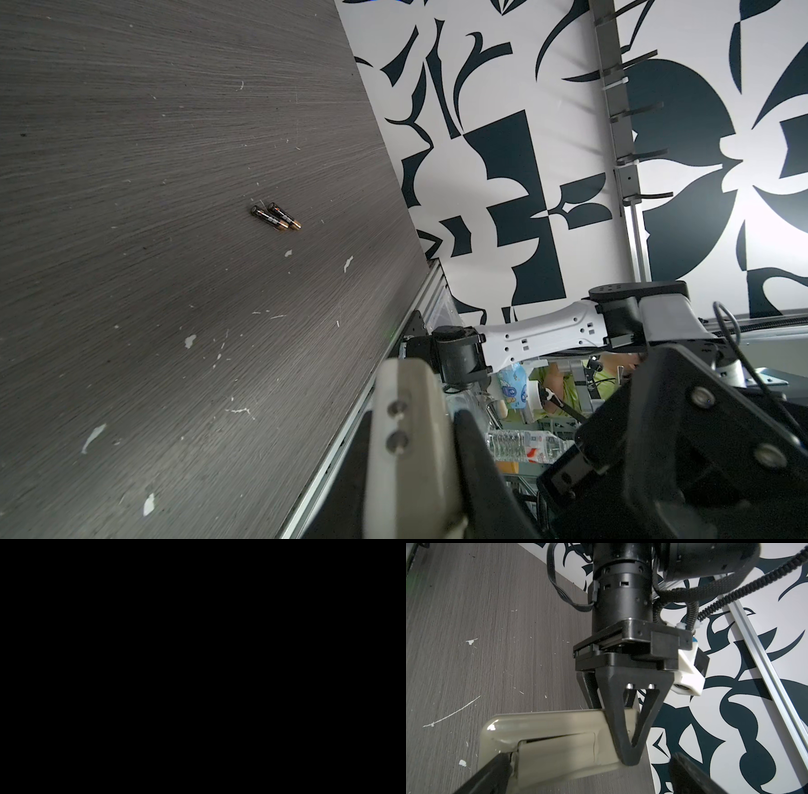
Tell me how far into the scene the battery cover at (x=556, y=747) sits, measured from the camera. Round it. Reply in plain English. Estimated at 11 cm.
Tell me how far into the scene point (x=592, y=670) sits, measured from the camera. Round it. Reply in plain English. Estimated at 14 cm.
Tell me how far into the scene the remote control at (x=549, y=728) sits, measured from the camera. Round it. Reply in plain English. Estimated at 11 cm.
